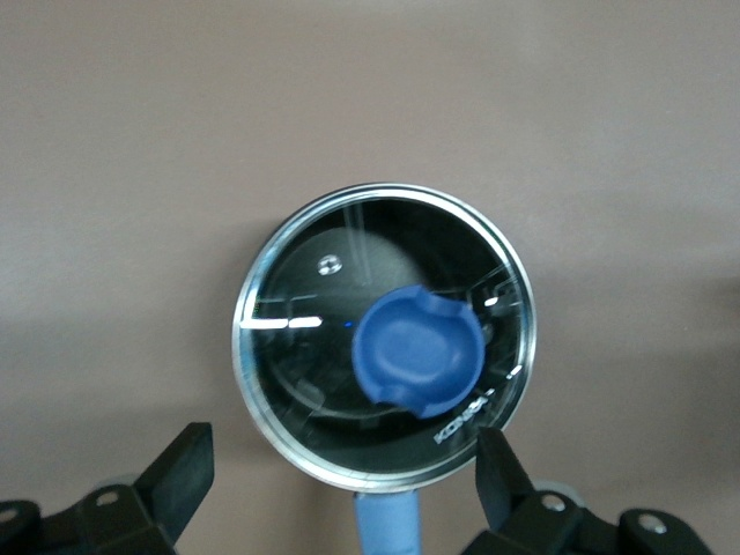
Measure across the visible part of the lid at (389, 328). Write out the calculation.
Actual size: about 17.2 cm
Edge pixels: (296, 465), (471, 208)
Apparent size = sqrt((471 - 296)^2 + (465 - 208)^2) = 311 px
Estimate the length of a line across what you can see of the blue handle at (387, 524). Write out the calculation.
Actual size: about 3.6 cm
Edge pixels: (357, 526), (419, 522)
Apparent size = sqrt((419 - 357)^2 + (526 - 522)^2) = 62 px
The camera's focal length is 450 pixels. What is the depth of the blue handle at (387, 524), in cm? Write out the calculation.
Depth = focal length * actual size / apparent size = 450 * 3.6 / 62 = 26.1 cm
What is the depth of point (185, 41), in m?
0.309
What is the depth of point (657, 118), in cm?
38.4
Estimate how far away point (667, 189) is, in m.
0.386
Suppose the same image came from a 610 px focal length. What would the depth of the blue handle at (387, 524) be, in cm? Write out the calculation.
Depth = focal length * actual size / apparent size = 610 * 3.6 / 62 = 35.4 cm
